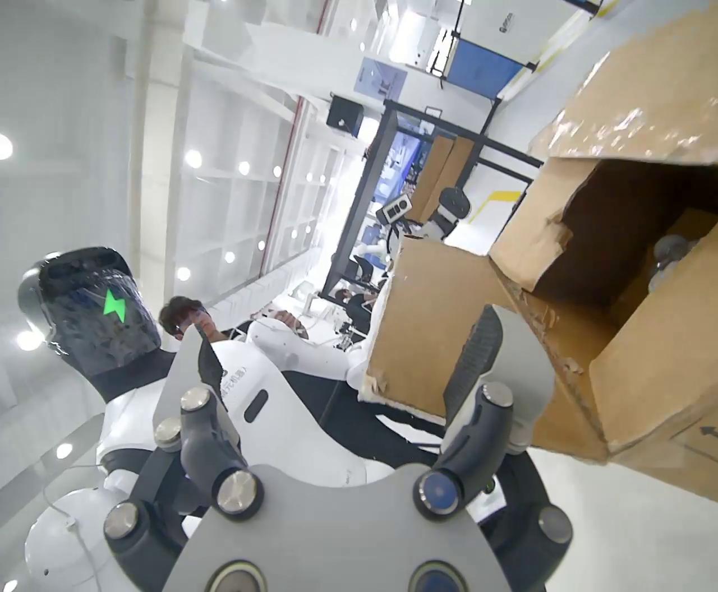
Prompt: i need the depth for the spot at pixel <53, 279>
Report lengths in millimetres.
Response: ~405 millimetres

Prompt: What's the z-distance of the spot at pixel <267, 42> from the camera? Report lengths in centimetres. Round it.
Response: ~294 centimetres

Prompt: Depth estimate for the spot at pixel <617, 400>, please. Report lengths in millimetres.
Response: ~133 millimetres

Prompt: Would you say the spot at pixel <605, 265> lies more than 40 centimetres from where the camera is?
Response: nope

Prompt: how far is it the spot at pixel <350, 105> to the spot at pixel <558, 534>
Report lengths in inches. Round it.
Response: ~147 inches

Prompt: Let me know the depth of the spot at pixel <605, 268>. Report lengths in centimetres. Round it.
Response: ~27 centimetres

